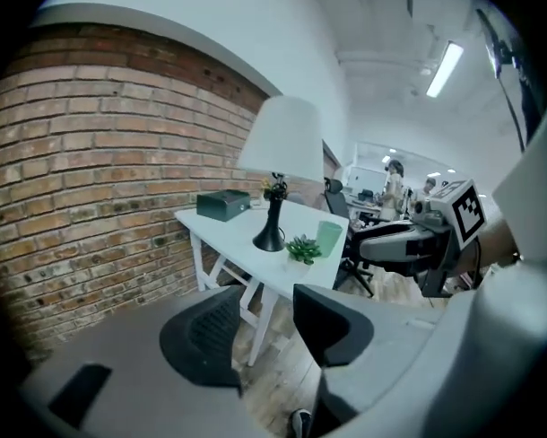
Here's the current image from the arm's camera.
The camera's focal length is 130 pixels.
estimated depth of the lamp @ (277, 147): 23.9 centimetres
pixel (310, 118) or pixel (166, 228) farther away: pixel (166, 228)
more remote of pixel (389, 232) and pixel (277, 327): pixel (277, 327)
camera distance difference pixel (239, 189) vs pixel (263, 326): 45.2 centimetres
